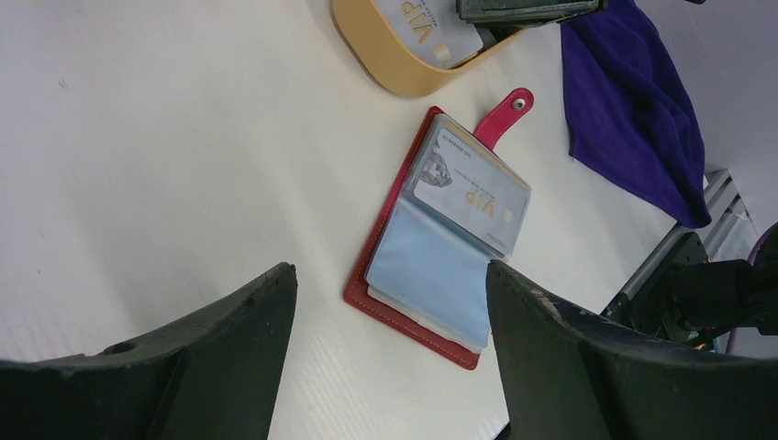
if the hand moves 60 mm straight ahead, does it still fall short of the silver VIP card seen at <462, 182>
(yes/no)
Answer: Yes.
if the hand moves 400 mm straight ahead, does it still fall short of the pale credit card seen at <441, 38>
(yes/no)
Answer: No.
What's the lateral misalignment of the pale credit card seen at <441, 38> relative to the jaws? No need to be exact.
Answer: It's 34 mm to the right.
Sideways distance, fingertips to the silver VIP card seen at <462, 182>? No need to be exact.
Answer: 48 mm to the right to line up with the silver VIP card seen at <462, 182>.
